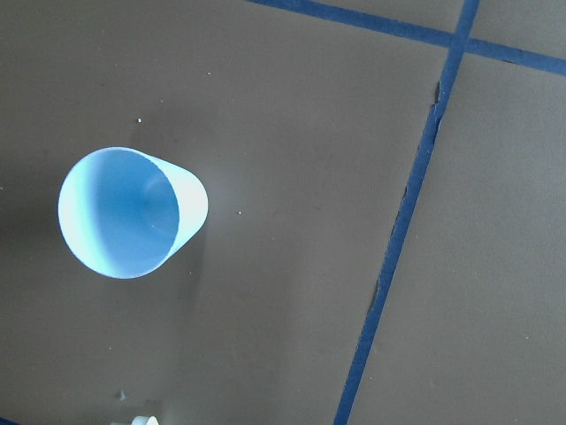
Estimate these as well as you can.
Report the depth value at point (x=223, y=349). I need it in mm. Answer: I'd say 319 mm.
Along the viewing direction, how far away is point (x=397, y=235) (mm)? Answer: 295 mm.
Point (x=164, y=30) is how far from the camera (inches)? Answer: Somewhere near 11.9 in.
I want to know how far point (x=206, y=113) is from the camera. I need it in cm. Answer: I'd say 30.4 cm.
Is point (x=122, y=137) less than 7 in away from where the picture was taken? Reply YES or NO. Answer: NO
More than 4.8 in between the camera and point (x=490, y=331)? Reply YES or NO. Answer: YES
